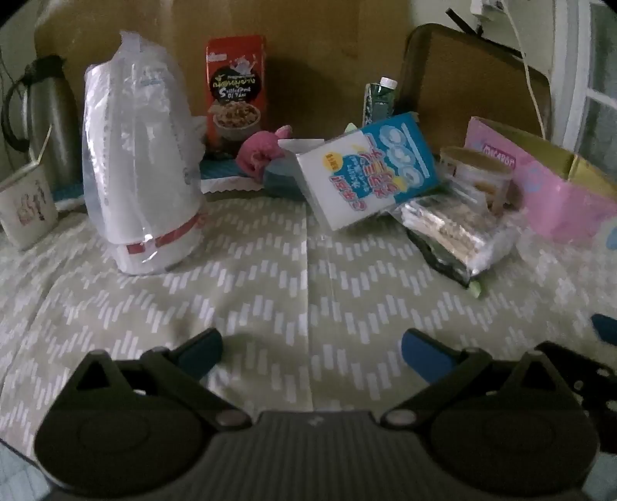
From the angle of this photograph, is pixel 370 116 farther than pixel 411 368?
Yes

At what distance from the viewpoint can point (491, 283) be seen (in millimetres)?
183

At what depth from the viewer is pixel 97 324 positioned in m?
0.145

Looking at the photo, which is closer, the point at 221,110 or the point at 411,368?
the point at 411,368

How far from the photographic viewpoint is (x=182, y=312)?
160 millimetres

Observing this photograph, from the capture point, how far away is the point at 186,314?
159mm

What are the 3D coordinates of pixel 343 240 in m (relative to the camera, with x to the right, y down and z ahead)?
(0.020, -0.018, 0.219)

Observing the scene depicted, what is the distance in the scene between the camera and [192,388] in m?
0.069

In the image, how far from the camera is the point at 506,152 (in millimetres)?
292

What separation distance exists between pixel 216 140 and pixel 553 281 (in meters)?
0.439

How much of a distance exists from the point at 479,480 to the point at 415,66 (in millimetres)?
548

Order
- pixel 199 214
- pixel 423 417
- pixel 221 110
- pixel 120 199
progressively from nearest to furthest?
pixel 423 417 < pixel 120 199 < pixel 199 214 < pixel 221 110

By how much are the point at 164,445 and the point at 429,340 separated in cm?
10.8

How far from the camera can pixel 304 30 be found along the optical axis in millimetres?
358

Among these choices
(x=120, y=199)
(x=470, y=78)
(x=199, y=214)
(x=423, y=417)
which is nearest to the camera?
(x=423, y=417)

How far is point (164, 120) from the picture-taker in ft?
0.509

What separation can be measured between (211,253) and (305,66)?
383 millimetres

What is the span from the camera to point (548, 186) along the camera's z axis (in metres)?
0.213

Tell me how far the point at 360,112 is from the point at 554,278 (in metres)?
0.409

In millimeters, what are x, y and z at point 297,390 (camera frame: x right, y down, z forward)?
(-9, 60, 126)

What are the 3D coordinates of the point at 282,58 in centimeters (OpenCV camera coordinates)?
(-5.6, -34.2, 38.8)

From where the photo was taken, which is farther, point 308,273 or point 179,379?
point 308,273

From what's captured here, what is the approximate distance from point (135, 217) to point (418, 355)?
18.7 cm
